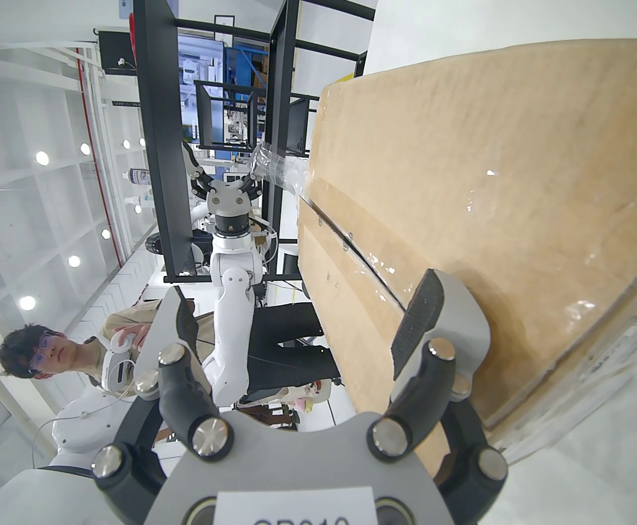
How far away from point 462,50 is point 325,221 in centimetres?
26.2

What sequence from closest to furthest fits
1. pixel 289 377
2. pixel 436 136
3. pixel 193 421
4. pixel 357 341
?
pixel 193 421
pixel 436 136
pixel 357 341
pixel 289 377

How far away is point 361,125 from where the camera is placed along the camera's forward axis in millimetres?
177

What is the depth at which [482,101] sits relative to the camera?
87mm

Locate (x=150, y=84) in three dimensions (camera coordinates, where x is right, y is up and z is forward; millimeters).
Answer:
(-383, 420, 534)

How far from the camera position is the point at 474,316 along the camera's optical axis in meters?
0.079

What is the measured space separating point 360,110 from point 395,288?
0.446ft

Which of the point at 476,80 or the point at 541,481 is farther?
the point at 541,481

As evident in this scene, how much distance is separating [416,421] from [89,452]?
0.566m

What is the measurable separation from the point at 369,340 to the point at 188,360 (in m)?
0.124

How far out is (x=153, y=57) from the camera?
53.3cm

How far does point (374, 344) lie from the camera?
0.162 meters

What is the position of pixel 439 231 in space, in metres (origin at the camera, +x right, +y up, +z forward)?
(0.058, 0.014, 0.111)

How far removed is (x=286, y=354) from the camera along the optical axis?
0.858 m

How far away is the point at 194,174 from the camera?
388 mm

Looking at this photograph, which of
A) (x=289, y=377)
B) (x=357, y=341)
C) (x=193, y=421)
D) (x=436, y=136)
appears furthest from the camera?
(x=289, y=377)

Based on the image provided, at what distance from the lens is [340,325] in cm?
21.5

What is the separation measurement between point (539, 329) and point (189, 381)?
0.108 metres

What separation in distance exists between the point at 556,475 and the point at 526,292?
0.236m

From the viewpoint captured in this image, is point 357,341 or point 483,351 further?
point 357,341

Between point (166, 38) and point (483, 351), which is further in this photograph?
point (166, 38)

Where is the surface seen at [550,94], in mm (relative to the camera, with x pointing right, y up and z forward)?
(72, 51, 66)

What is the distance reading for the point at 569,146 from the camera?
63 mm
